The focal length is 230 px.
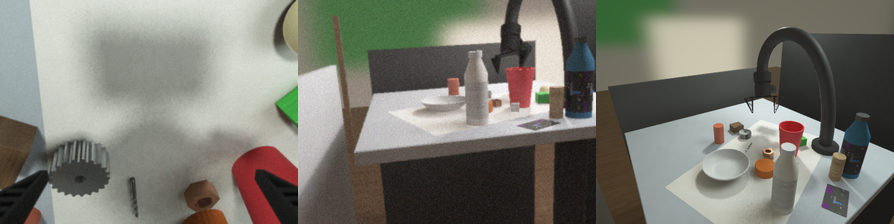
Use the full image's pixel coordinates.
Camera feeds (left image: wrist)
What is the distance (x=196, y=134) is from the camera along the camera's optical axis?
0.207 metres

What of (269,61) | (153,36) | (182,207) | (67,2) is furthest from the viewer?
(182,207)

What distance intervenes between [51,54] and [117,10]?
1.92 inches

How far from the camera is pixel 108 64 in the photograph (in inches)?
5.97

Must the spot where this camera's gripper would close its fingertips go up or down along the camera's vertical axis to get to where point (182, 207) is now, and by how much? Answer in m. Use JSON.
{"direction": "down", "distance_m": 0.091}

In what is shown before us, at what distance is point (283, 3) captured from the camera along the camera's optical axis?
147 millimetres

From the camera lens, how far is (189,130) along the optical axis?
203 millimetres

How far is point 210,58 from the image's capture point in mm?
162

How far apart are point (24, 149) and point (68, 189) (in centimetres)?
5.6

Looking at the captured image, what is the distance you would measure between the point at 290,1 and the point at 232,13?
0.039 metres

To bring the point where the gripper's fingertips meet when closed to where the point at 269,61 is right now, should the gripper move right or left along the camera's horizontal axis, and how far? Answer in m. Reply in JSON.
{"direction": "right", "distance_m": 0.090}

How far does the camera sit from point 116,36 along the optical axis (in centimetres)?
14.1

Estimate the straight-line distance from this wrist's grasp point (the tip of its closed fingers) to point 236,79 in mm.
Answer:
115

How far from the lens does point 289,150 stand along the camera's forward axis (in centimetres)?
24.9

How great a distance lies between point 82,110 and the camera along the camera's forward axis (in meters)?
0.170

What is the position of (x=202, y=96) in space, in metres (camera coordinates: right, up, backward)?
(0.043, 0.012, -0.182)

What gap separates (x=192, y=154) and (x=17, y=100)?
15.7 centimetres

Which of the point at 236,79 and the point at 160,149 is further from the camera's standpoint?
the point at 160,149

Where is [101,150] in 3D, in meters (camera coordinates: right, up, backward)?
(-0.040, -0.032, -0.194)

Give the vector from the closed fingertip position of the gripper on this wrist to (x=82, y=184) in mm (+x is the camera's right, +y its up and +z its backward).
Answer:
(-56, -32, -88)

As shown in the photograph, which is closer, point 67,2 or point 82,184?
point 67,2

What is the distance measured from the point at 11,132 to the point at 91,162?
0.058m

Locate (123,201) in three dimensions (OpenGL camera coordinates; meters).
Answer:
(-0.028, -0.099, -0.252)

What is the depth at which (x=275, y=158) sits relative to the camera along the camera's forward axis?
22.1 cm

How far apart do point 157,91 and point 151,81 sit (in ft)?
0.034

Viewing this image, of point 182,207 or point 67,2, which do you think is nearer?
point 67,2

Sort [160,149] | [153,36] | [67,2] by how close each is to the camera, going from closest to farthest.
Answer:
[67,2], [153,36], [160,149]
